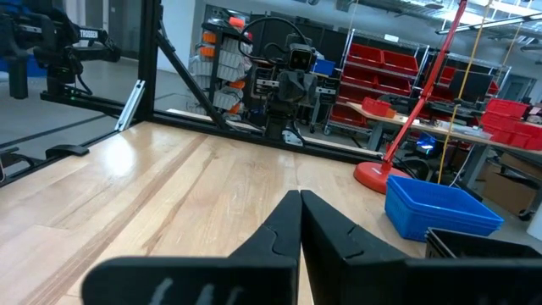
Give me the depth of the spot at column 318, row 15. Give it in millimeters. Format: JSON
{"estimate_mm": 4355}
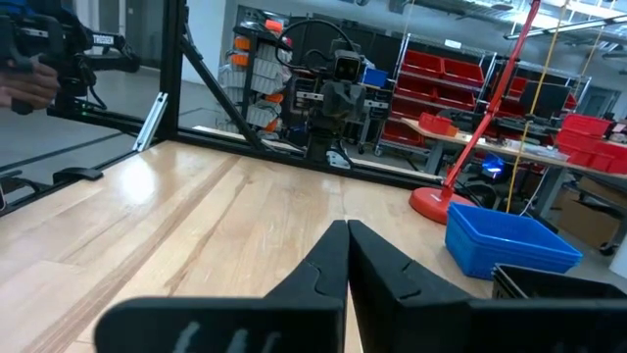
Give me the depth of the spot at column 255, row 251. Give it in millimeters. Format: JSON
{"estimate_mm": 405}
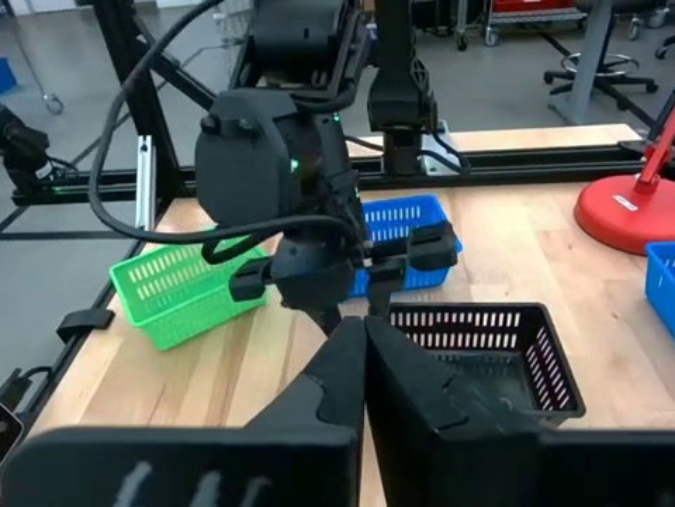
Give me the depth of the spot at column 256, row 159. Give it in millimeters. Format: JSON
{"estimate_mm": 239}
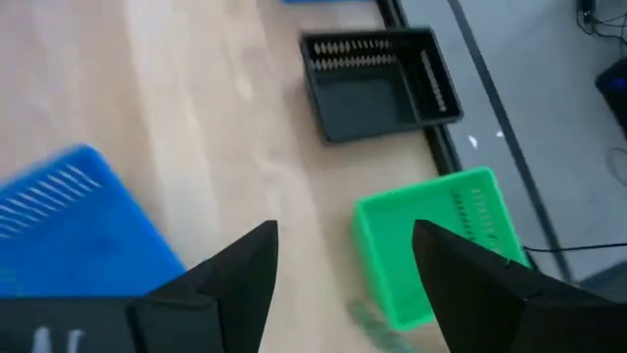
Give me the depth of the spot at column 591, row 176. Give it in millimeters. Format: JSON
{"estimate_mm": 1601}
